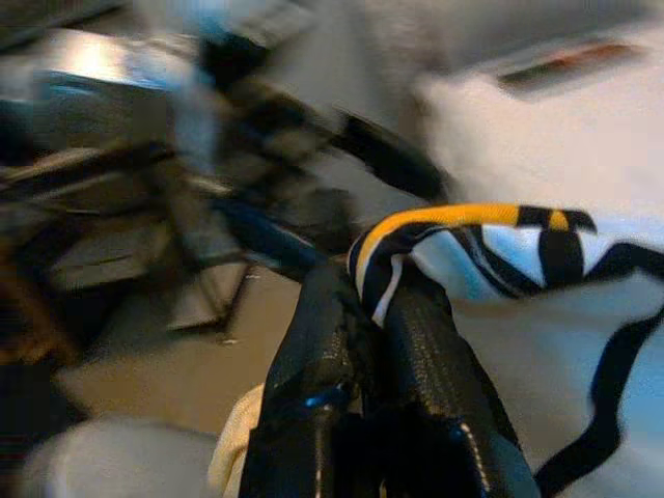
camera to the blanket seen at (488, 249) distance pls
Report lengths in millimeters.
77 millimeters
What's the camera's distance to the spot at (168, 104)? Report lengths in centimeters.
22 centimeters
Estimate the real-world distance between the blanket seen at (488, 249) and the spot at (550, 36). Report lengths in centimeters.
99 centimeters
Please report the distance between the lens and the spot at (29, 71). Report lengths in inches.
9 inches
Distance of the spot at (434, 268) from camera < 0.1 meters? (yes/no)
Yes
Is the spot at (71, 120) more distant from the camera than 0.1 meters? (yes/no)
Yes
